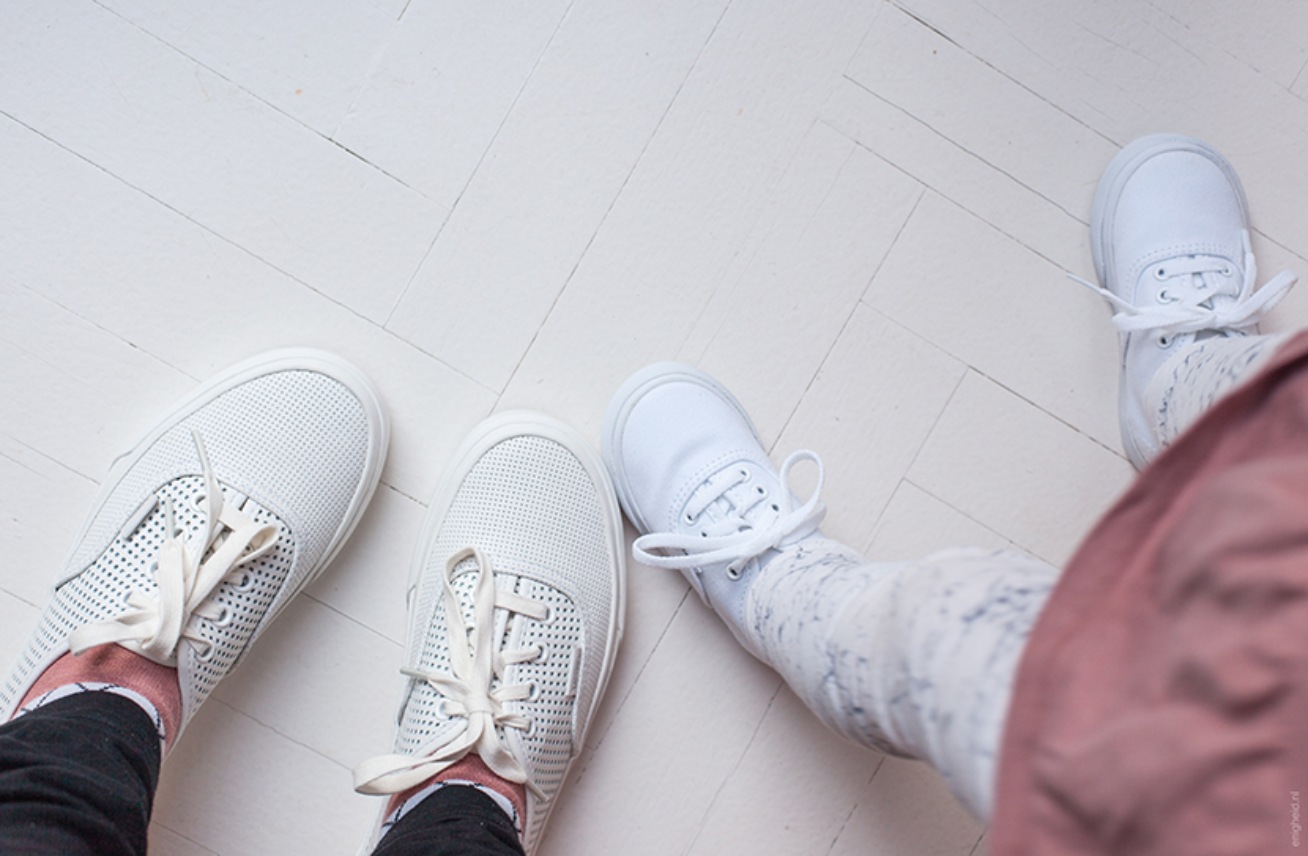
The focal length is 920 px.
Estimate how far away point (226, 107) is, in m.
0.431
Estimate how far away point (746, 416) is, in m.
0.442
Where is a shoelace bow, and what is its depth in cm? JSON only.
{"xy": [468, 689], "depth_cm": 40.9}
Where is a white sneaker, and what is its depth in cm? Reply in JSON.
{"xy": [1173, 264], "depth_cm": 44.3}
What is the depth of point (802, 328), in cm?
44.5
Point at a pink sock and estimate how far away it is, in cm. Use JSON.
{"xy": [118, 675], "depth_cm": 39.3}
